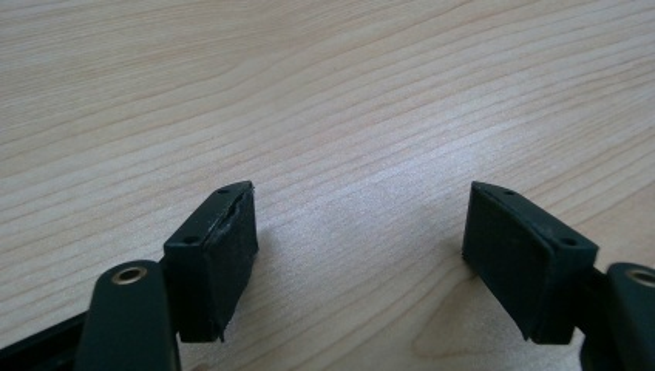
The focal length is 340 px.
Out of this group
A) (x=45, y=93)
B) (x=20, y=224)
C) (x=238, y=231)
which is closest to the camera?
(x=238, y=231)

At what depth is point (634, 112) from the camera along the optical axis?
134mm

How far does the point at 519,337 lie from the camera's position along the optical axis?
0.308 ft

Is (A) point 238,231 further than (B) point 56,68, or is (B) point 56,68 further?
(B) point 56,68

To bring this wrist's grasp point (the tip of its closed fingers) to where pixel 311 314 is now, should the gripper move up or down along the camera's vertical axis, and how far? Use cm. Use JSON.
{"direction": "down", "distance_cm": 3.0}

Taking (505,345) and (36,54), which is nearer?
(505,345)

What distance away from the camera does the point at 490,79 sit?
14.3 centimetres

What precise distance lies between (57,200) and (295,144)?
8.5 centimetres

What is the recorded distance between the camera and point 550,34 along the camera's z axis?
0.158 m

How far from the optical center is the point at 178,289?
0.067m

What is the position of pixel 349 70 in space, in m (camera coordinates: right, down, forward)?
(0.010, -0.050, 0.146)

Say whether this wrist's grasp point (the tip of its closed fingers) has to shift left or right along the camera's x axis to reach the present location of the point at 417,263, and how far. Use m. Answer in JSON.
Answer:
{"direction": "right", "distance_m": 0.019}

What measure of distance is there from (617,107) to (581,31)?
0.048 m

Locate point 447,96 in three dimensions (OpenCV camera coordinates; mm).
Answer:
(50, -37, 139)

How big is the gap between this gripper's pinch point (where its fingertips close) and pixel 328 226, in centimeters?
1.1

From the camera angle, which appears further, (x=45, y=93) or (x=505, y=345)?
(x=45, y=93)

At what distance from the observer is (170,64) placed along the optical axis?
0.149 m

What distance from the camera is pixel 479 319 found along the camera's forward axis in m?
0.096

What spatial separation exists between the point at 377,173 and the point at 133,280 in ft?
0.270

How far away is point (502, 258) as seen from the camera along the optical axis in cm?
7.6

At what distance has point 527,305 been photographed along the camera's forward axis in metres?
0.068

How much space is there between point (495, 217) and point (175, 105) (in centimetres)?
12.4

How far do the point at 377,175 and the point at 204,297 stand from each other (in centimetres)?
7.2

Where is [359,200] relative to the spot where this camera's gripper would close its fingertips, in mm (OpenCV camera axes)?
(1, -3, 2)

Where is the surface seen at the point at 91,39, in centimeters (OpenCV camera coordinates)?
(-11.2, -6.9, 15.8)

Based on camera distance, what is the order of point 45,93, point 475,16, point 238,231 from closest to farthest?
point 238,231 < point 45,93 < point 475,16

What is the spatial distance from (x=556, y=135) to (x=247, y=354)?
0.134 meters
